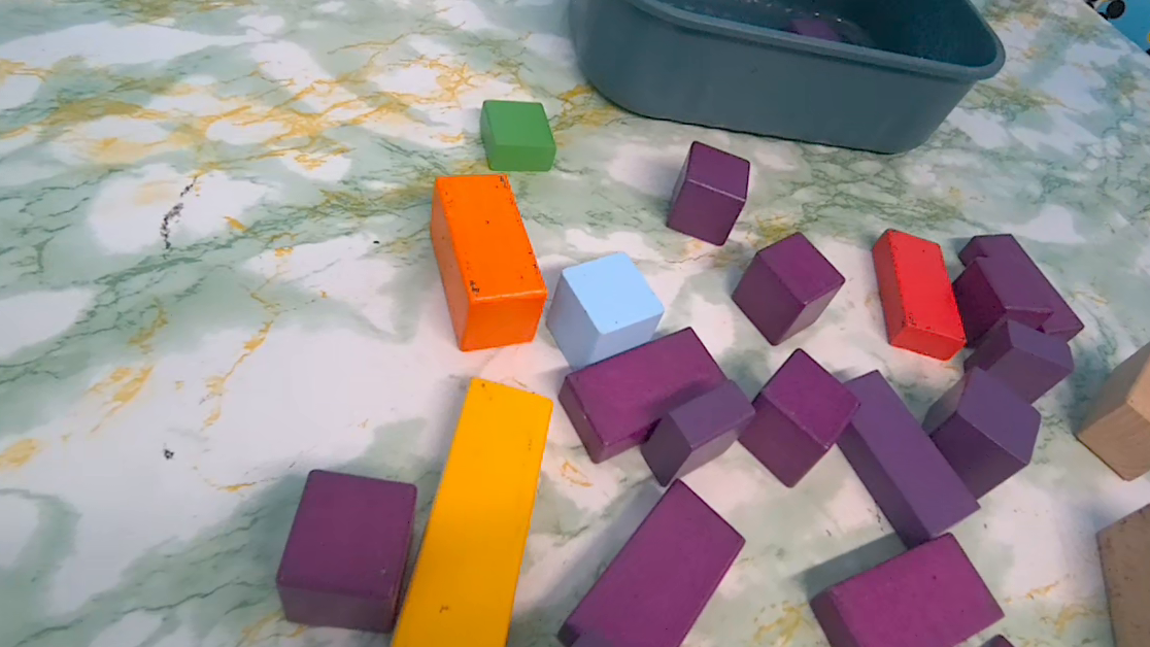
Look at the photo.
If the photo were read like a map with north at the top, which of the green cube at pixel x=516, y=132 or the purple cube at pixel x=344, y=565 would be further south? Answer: the purple cube
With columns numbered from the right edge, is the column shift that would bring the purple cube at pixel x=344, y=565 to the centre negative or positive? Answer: negative
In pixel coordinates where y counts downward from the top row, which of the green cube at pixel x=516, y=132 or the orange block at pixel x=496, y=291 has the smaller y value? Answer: the green cube
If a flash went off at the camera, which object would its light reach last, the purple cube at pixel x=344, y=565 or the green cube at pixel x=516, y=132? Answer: the green cube
